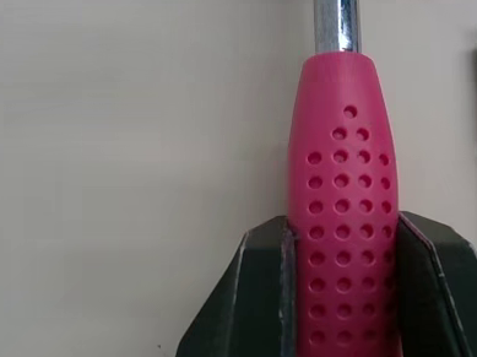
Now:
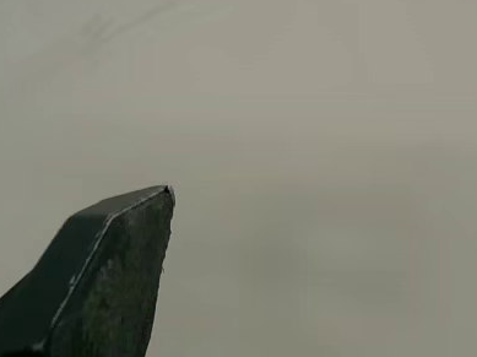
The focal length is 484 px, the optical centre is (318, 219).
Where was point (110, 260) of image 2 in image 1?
on the gripper
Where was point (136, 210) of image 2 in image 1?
on the gripper
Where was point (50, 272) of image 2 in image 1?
on the gripper
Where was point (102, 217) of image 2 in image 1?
on the gripper
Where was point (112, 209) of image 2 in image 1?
on the gripper
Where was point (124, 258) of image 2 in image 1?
on the gripper
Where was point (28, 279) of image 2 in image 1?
on the gripper
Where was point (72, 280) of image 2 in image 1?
on the gripper
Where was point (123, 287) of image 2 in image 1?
on the gripper
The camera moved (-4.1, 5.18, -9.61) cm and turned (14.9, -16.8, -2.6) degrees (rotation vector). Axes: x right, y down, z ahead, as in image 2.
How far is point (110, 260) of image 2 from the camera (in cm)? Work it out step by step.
Same point in image 1: it moves with the camera, so can't triangulate
Depth: about 6.8 cm
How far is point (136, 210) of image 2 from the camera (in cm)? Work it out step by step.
Same point in image 1: it moves with the camera, so can't triangulate
Depth: about 7.8 cm
